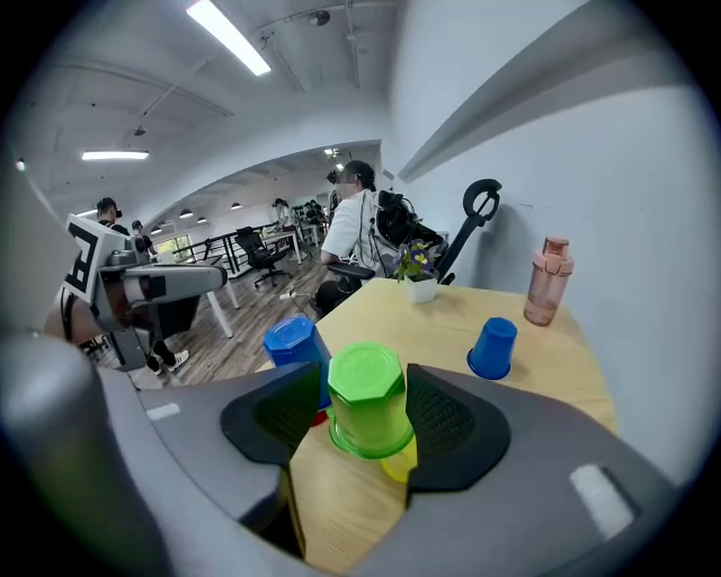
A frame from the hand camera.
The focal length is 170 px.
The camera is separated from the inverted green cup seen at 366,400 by 3.1 inches.
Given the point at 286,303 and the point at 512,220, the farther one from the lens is the point at 286,303.
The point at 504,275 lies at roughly 27.7 inches from the camera.
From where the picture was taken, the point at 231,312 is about 74.8 inches away.
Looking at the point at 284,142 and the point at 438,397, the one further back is the point at 284,142.
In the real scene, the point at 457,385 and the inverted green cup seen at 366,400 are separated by 1.9 inches, point to point.
